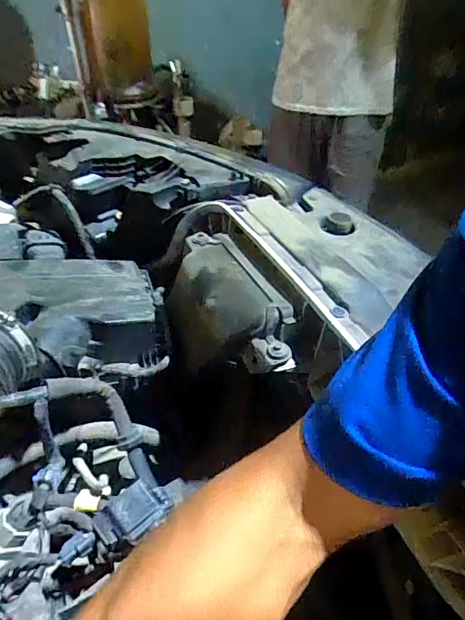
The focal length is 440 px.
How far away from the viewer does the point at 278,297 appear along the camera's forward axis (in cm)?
47.1

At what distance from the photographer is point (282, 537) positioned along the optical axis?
26.0cm

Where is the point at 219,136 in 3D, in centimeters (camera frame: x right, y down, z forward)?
(-6.0, -80.0, 204.3)

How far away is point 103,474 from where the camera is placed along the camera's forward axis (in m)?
0.63

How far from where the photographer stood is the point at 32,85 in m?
1.50

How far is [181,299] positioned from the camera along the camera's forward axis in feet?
1.93

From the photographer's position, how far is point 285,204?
26.66 inches

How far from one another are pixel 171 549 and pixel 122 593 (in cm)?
3.4

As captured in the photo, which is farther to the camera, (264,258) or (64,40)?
(64,40)

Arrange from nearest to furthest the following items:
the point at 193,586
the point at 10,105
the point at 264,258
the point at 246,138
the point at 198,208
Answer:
the point at 193,586 → the point at 264,258 → the point at 198,208 → the point at 10,105 → the point at 246,138

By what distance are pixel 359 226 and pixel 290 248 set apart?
0.561 feet

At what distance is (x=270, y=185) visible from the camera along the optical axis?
672 millimetres

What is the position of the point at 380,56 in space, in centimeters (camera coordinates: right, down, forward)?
(44.5, -76.0, 132.9)

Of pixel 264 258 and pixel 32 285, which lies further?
pixel 32 285

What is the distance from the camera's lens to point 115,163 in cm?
71.0

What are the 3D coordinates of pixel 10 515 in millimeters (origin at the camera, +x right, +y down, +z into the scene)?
(-205, 189, 407)

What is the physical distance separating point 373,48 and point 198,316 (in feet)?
3.78

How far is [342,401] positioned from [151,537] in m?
0.14

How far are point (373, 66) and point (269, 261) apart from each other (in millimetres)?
1133

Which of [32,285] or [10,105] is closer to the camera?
[32,285]

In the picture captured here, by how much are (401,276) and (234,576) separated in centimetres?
42.5

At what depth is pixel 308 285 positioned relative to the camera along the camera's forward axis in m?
0.47

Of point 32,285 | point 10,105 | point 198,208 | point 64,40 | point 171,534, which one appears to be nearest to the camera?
point 171,534
